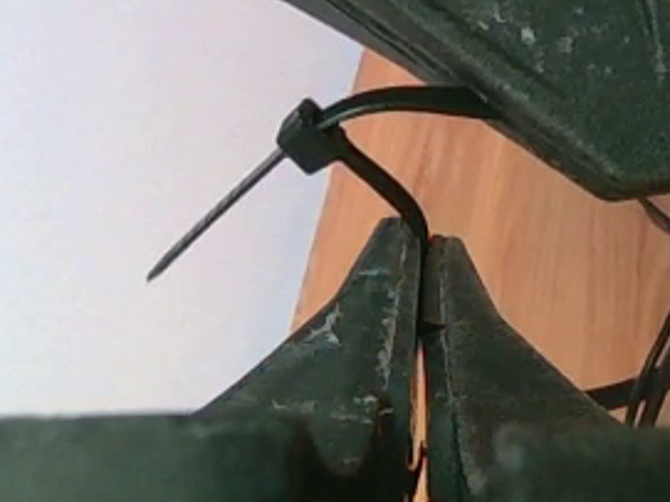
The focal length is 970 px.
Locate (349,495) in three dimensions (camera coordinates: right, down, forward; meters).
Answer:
(0.001, 0.011, 0.044)

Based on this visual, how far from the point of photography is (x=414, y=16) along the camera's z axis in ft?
0.400

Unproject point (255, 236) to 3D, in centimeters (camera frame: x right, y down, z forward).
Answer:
(-5.0, -1.1, 64.2)

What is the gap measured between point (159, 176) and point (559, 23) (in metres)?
0.530

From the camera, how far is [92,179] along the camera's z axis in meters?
0.617

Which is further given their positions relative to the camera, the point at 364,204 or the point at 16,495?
the point at 364,204

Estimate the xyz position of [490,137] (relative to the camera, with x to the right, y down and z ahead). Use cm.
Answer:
(7.3, -5.3, 44.6)

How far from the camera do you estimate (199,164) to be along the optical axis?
0.640 metres

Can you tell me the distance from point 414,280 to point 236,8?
0.578m

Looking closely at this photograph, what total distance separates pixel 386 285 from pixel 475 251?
313 mm

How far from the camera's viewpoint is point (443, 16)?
0.122 meters

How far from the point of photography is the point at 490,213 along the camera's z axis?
1.388ft

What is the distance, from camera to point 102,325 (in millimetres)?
603

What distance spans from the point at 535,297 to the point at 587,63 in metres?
0.257

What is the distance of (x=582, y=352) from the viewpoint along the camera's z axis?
1.083ft

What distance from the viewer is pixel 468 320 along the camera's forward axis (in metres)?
0.105

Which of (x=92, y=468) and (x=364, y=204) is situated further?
(x=364, y=204)

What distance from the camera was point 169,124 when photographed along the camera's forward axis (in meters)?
0.638

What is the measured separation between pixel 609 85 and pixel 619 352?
0.685ft

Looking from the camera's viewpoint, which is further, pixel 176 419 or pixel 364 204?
pixel 364 204
